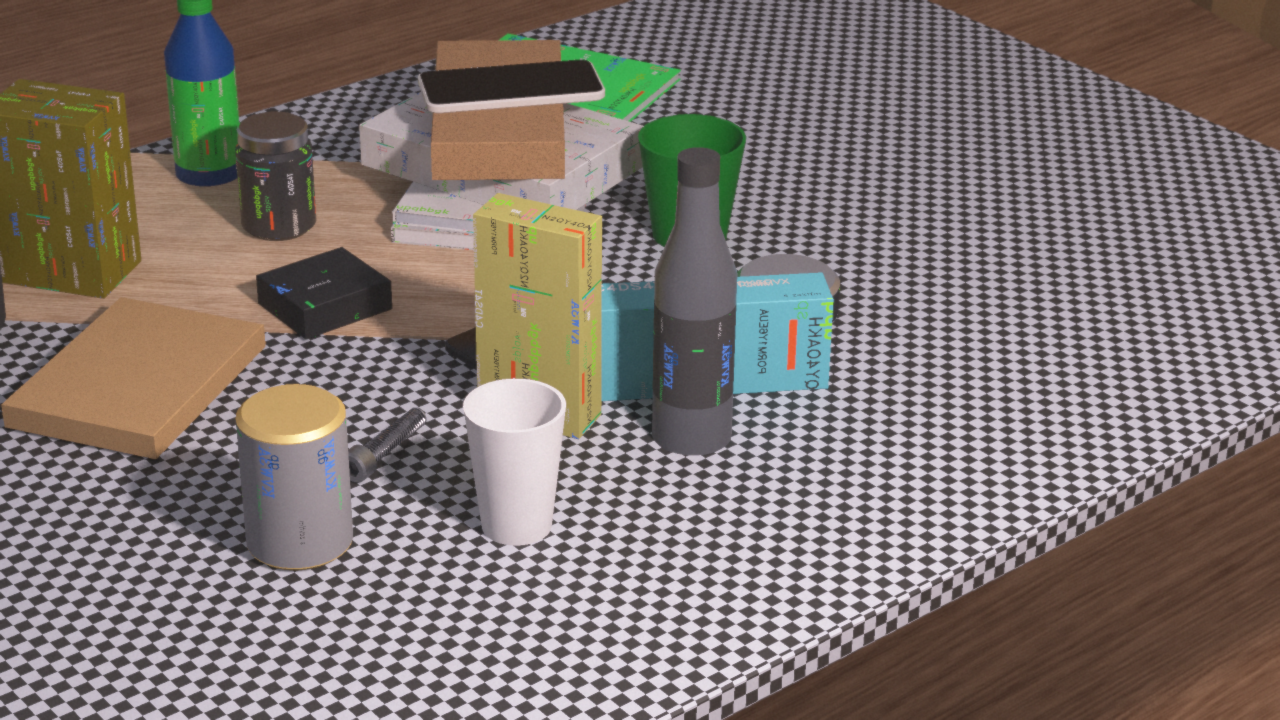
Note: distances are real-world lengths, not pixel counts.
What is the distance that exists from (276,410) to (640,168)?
1.958 ft

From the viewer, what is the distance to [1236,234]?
212.3 cm

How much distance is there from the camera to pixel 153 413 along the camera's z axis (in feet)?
5.916

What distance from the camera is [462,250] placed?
6.811 feet

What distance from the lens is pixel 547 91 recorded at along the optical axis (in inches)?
82.36

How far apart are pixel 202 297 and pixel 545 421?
16.77 inches

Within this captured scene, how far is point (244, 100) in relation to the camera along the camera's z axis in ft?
13.391

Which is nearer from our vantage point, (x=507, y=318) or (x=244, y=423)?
(x=244, y=423)

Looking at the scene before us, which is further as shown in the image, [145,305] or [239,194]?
[239,194]

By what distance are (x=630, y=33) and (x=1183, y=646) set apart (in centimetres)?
97.4

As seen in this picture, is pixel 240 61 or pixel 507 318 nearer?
pixel 507 318

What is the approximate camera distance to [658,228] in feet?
6.836

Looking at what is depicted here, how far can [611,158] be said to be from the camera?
6.902ft

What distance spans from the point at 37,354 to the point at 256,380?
0.596 ft

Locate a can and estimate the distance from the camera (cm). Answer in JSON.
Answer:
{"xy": [295, 476], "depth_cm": 163.1}

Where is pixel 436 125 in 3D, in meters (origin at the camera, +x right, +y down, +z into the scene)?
(-0.171, -0.197, 2.050)

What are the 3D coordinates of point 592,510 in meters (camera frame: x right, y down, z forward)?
(-0.034, 0.108, 1.742)

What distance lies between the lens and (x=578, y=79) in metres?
2.114

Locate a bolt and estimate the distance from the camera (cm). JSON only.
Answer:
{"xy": [383, 444], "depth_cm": 178.3}
